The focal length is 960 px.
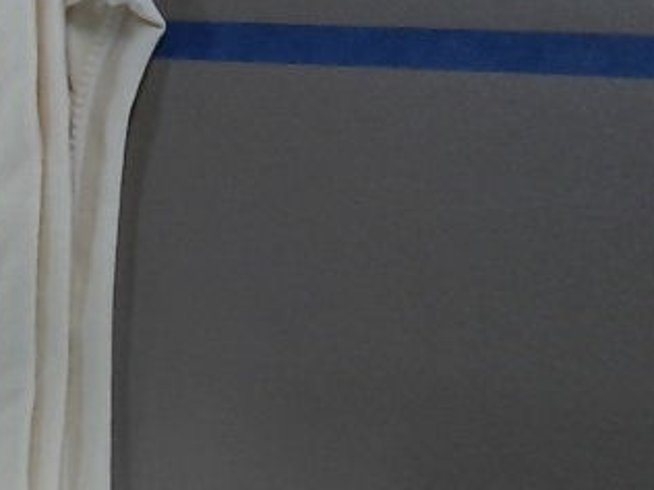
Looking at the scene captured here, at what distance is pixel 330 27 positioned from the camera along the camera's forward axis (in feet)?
0.768

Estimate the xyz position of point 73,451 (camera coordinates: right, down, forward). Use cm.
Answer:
(-6.3, 5.1, 23.4)

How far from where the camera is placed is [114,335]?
236mm

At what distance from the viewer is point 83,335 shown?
0.772 ft

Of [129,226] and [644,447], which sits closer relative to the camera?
[644,447]

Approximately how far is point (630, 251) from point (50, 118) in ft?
0.468

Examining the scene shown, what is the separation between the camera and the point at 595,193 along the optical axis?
0.733 ft

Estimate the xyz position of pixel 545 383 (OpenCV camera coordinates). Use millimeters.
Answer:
(50, 32, 221)

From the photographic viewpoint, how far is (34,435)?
23.5cm

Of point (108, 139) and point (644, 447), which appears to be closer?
point (644, 447)

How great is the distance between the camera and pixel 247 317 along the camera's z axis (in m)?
0.232

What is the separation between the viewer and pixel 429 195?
0.228 meters

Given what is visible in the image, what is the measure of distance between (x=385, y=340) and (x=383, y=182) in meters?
0.037

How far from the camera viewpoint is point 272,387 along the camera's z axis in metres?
0.229

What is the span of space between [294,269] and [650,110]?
8.9cm

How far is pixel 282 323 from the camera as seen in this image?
230 mm

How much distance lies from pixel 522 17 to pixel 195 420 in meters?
0.124

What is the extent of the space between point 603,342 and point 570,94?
58 mm

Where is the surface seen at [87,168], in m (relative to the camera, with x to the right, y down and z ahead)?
(-0.060, -0.019, 0.237)

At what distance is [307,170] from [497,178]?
45mm
